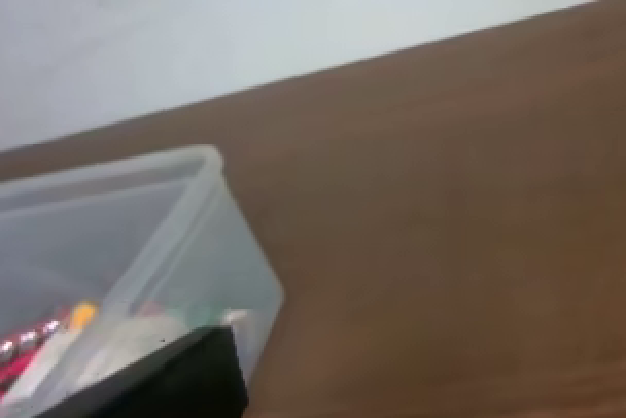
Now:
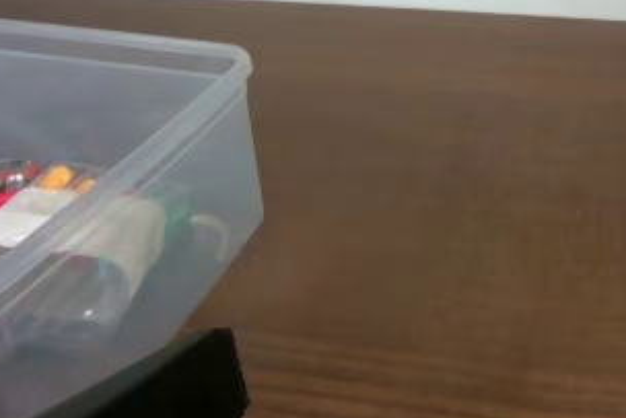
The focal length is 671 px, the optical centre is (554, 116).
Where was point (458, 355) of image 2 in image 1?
[493, 374]
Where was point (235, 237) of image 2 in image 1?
[261, 323]
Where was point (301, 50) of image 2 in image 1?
[288, 126]
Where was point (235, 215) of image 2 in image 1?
[256, 302]
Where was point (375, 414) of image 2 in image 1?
out of view
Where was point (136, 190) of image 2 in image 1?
[140, 307]
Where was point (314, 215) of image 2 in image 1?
[331, 280]
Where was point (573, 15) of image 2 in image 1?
[536, 12]
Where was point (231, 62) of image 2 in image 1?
[201, 162]
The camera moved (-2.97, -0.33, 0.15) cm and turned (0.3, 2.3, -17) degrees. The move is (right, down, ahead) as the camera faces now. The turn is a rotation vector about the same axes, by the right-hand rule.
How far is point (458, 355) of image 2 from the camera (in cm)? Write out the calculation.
Same point in image 1: (493, 374)
Lens distortion: small
With the camera's turn undone = (493, 374) rotated by (-0.3, -2.3, 17) degrees = (392, 346)
Disparity in x = 392 - 458 = -66 px
Pixels from centre = 392 - 554 = -162 px
Depth = (focal length * move right - pixels from centre * move ahead) / disparity = (671 * (-2.97) - (-162) * 0.15) / (-66) = (-1992.87 - (-24.3)) / (-66) = -1968.57 / (-66) = 29.8 cm
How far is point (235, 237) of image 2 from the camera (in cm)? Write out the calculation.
Same point in image 1: (261, 323)
Lens distortion: small
With the camera's turn undone = (261, 323) rotated by (-0.3, -2.3, 17) degrees = (179, 230)
Disparity in x = 179 - 235 = -56 px
Pixels from centre = 179 - 554 = -375 px
Depth = (focal length * move right - pixels from centre * move ahead) / disparity = (671 * (-2.97) - (-375) * 0.15) / (-56) = (-1992.87 - (-56.25)) / (-56) = -1936.62 / (-56) = 34.6 cm
